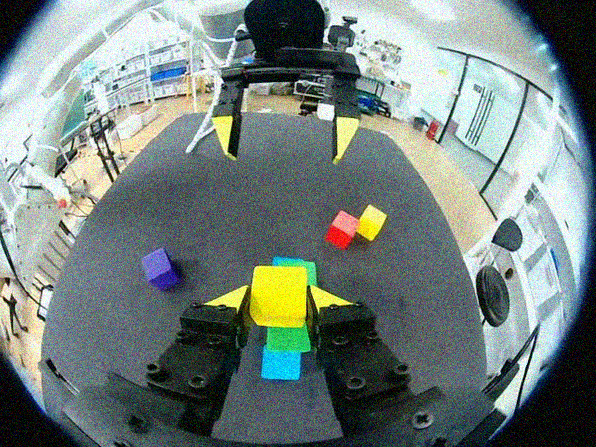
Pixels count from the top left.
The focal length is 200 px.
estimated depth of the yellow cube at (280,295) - 9 cm
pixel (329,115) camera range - 207 cm
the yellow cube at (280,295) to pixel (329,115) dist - 239 cm
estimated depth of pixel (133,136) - 198 cm
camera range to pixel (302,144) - 41 cm
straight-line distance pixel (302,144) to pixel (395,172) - 22 cm
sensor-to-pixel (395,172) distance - 38 cm
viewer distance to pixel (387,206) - 30 cm
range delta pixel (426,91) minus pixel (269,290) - 286 cm
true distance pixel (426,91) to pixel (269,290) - 523 cm
